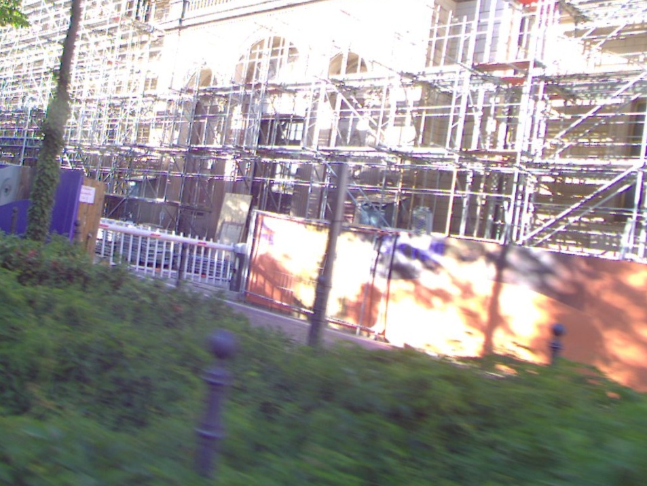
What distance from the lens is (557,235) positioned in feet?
61.7

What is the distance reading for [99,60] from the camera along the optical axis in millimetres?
35126

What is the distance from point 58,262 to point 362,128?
1651cm

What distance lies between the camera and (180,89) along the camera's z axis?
27.2 metres

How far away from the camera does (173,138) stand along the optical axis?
2774cm

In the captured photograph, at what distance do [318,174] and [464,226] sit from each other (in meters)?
4.69

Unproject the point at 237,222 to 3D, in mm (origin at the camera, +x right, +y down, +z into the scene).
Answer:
(-2770, -630, 21082)

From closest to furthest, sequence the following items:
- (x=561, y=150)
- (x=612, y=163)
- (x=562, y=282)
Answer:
(x=562, y=282) < (x=612, y=163) < (x=561, y=150)

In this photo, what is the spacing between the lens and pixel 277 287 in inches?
586

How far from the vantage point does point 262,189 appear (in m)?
22.8

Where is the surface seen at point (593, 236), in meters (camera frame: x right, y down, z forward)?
(6.77, -0.18, 18.21)

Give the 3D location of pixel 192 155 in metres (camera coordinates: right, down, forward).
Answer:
(-5.59, -3.57, 27.91)

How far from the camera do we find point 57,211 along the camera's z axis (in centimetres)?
1181

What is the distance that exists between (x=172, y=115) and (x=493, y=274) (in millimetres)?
19205

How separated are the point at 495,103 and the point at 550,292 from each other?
9728 millimetres

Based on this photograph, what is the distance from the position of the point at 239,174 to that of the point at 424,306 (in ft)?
48.7

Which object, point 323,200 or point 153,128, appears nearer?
point 323,200

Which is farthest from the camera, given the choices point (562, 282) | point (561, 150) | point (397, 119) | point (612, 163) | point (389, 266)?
point (397, 119)

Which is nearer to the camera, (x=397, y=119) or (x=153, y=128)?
(x=397, y=119)

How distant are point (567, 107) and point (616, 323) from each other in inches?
358

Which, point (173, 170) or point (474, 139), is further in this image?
point (173, 170)

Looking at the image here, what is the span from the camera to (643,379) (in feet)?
33.7

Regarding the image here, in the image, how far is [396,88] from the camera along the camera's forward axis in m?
17.7
